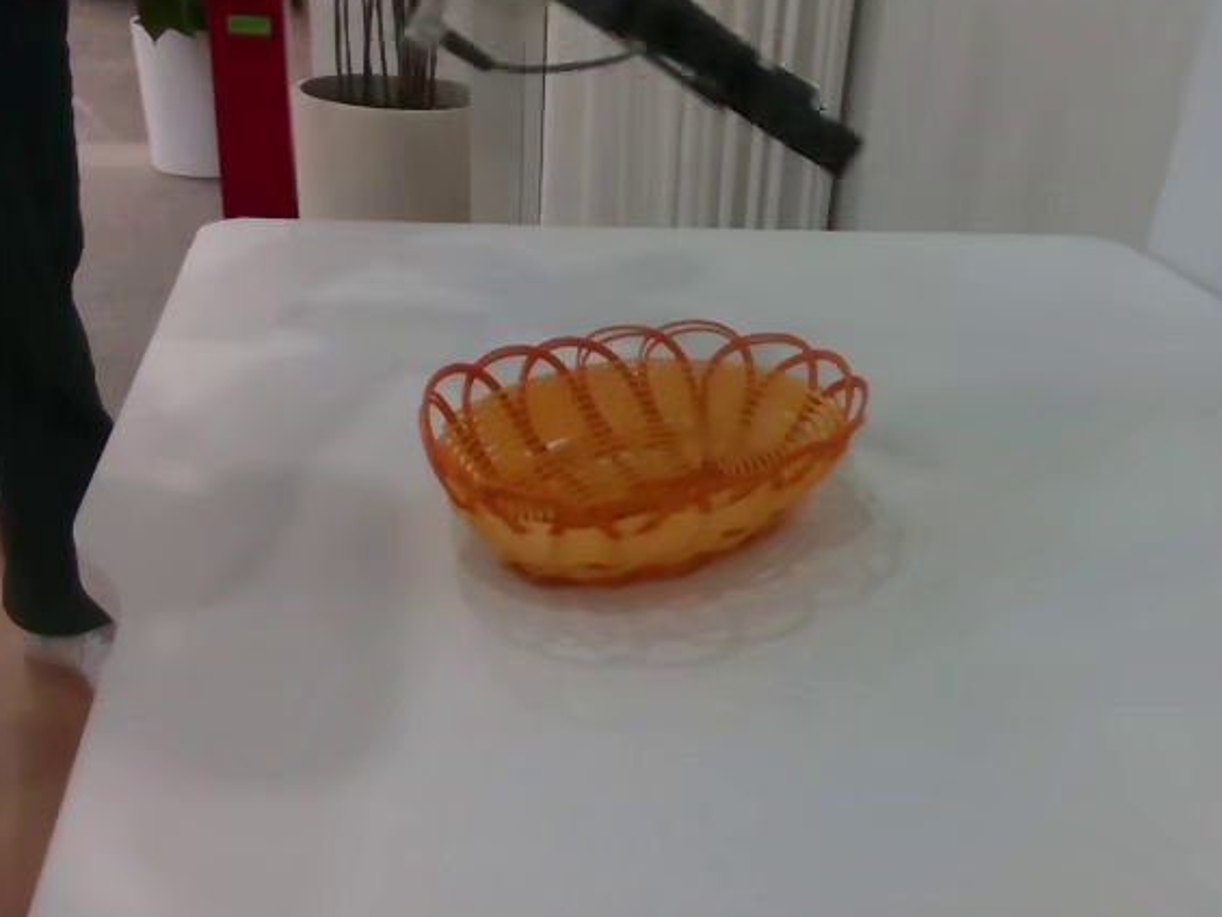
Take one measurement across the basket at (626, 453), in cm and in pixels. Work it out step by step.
Real span ≈ 14.8 cm
Opposite edges: (442, 481), (861, 419)
Span in pixels = sqrt((861 - 442)^2 + (481 - 419)^2) = 424 px
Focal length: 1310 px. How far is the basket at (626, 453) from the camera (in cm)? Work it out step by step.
Distance = focal length * real span / span in pixels = 1310 * 14.8 / 424 = 45.7 cm
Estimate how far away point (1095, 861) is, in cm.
33.3
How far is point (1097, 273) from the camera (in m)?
0.822
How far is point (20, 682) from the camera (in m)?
1.519
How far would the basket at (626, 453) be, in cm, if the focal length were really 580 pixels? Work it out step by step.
Distance = focal length * real span / span in pixels = 580 * 14.8 / 424 = 20.2 cm
